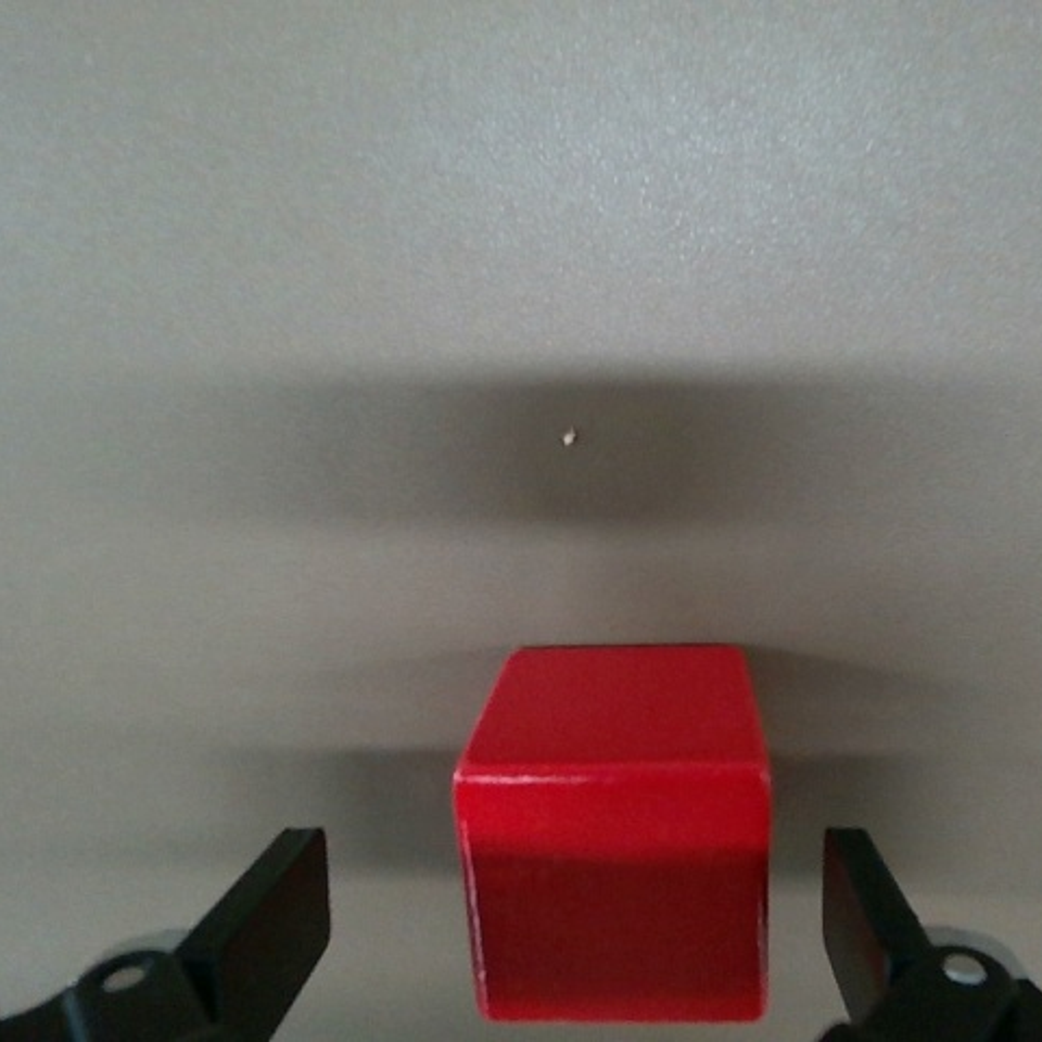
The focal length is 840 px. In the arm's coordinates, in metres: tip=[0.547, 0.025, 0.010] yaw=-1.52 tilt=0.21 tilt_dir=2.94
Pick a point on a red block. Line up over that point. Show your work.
Red block: at (611, 780)
Spot straight below the gripper: (576, 848)
Gap right in the picture ≈ 0.009 m
Gap up in the picture ≈ 0.032 m
Picture right, in the arm's axes = (cos(yaw), sin(yaw)) = (cos(-1.52), sin(-1.52)) = (0.051, -0.999)
Picture up, in the arm's axes = (-sin(yaw), cos(yaw)) = (0.999, 0.051)
Move = gap right × picture right + gap up × picture up = 0.009 × (0.051, -0.999) + 0.032 × (0.999, 0.051) = (0.032, -0.007) m
Goal = tip + move = (0.547, 0.025) + (0.032, -0.007) = (0.579, 0.018) m
Length of the move = √(0.032² + (-0.007)²) = 0.033 m
Lined up already (within 0.02 m)? 0.033 ≥ 0.02, so no
